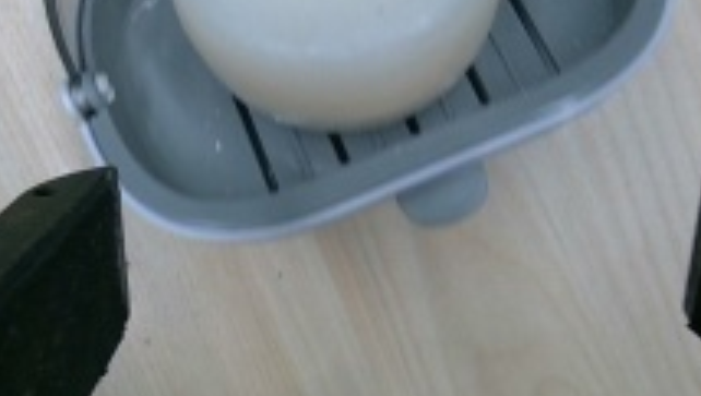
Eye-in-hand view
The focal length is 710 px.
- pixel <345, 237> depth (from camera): 207mm
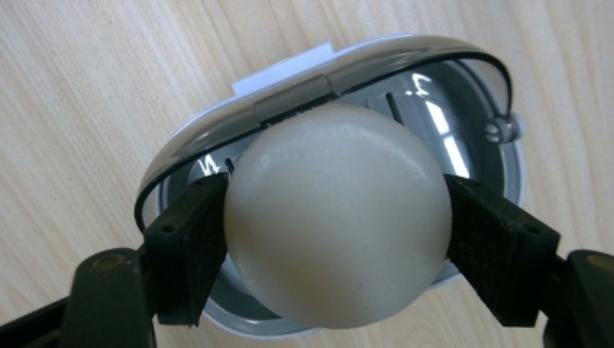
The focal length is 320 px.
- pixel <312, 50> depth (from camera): 139mm
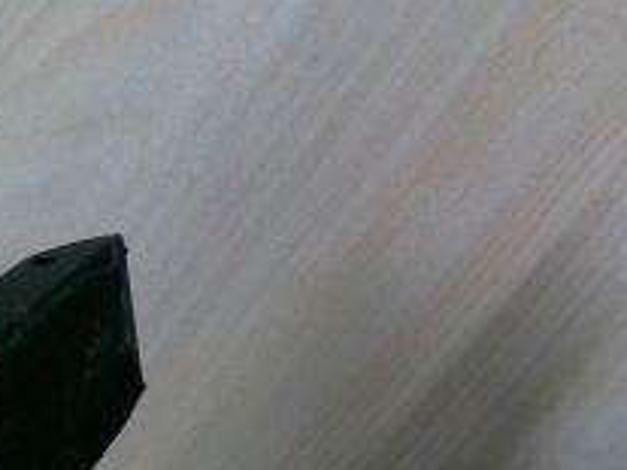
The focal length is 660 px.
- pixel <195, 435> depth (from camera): 144mm
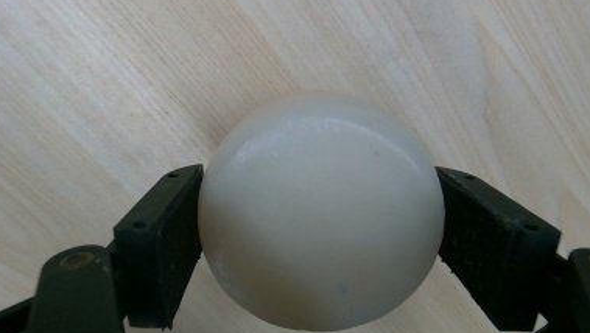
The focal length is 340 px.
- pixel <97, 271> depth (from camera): 61mm
